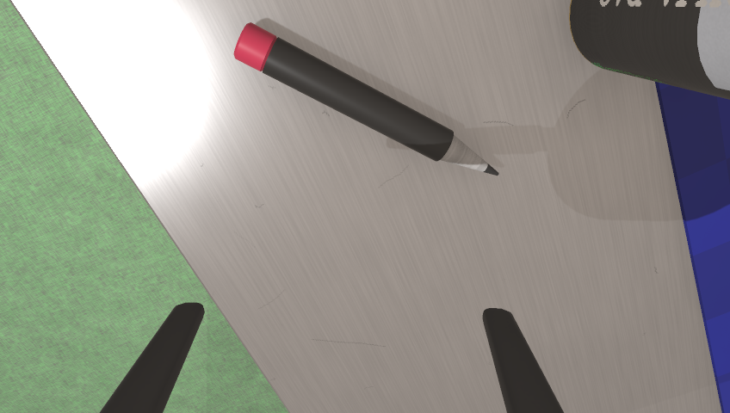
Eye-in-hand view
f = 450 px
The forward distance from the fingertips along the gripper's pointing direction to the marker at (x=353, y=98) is 96 millimeters.
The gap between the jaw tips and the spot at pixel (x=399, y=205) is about 112 millimeters.
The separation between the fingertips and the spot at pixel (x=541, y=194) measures 146 millimeters.
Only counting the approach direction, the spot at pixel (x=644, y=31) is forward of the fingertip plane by 66 millimeters.
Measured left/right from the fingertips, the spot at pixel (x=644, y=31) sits 92 millimeters to the right.
